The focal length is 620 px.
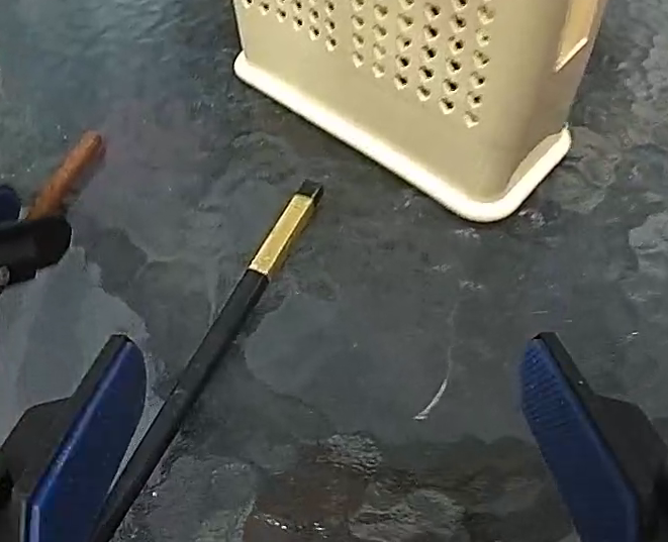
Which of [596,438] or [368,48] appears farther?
[368,48]

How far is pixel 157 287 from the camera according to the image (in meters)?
0.191

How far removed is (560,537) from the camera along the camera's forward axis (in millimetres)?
144

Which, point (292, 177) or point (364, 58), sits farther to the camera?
point (292, 177)

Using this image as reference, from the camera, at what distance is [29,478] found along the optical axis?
7.5 cm

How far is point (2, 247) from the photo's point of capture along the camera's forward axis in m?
0.156

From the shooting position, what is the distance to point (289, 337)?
0.181 metres

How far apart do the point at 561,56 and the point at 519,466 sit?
0.383 ft

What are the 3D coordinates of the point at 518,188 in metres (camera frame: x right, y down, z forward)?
(0.063, -0.027, 0.204)

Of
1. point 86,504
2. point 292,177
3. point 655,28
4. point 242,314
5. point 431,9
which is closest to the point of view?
point 86,504

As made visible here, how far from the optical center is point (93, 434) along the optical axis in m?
0.089

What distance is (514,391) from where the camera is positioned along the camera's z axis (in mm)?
169

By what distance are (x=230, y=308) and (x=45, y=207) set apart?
0.082m

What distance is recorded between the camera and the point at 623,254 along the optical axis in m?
0.195

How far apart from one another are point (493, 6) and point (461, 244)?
81 millimetres

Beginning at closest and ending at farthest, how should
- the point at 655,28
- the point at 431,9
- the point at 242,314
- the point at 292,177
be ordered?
1. the point at 431,9
2. the point at 242,314
3. the point at 292,177
4. the point at 655,28

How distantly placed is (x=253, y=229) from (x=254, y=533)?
0.099m

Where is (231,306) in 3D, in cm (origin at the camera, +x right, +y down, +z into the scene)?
(-3.0, 1.1, 18.1)

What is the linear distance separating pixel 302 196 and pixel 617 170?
12.1cm

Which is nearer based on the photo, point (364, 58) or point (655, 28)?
point (364, 58)

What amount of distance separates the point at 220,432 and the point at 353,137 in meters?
0.114

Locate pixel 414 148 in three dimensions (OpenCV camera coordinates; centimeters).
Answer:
(2.7, -4.1, 20.4)

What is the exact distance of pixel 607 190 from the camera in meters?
0.213
